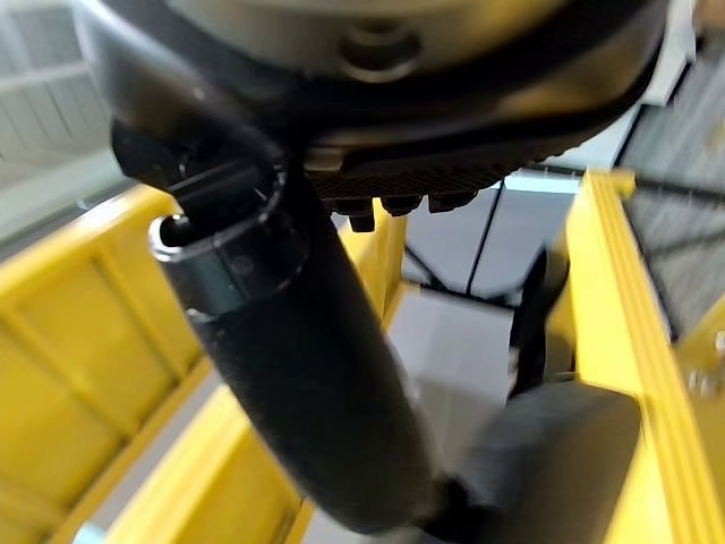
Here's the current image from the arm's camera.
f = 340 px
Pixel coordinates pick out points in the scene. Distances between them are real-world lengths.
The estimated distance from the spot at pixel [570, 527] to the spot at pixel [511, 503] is 1.5 inches.
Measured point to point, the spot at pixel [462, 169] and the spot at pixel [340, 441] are 2.4 inches apart.
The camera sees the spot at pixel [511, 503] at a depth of 4.3 inches.
